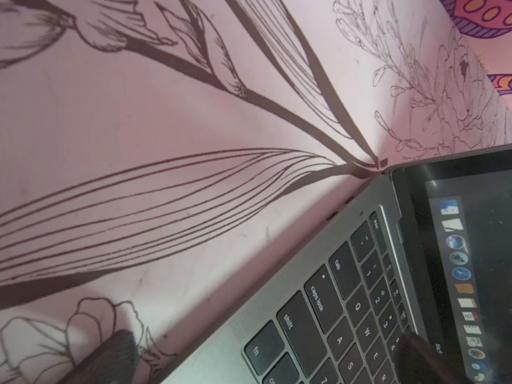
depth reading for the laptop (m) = 0.15
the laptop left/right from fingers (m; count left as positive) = -0.13
